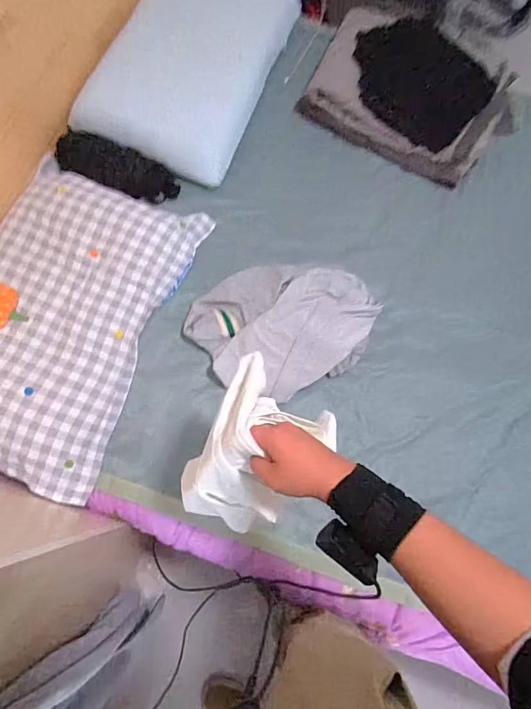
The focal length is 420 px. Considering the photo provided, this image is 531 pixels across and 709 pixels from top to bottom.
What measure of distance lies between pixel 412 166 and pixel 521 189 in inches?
12.13

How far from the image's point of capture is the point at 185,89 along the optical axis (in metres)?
1.091

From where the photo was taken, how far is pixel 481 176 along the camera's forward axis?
1239 millimetres

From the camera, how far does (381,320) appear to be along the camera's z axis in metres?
1.084

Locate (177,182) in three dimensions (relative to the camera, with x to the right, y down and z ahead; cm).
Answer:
(-23.2, -45.5, 111.4)

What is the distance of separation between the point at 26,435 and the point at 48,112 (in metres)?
0.802

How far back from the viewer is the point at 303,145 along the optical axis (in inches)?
49.66

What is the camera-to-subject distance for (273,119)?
4.108 ft

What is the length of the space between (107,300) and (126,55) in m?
0.642

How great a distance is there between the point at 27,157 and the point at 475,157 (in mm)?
1191

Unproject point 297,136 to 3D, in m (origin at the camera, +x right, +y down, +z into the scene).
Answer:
(0.097, -0.654, 1.262)

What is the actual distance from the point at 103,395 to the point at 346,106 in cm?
101.8

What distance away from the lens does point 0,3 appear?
83.8 cm

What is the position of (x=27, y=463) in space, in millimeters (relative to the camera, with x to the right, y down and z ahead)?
(-467, 214, 825)

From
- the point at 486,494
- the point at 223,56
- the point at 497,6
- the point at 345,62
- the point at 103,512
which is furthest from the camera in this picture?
the point at 497,6

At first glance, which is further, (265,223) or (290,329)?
(265,223)

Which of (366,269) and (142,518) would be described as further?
(366,269)

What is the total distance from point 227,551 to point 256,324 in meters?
0.483

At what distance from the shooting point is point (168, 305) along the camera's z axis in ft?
3.365

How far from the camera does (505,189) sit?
3.994ft

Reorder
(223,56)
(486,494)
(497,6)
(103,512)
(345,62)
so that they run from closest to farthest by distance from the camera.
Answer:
1. (103,512)
2. (486,494)
3. (223,56)
4. (345,62)
5. (497,6)

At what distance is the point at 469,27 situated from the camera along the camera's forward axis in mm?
1546

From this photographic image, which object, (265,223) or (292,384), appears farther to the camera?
(265,223)
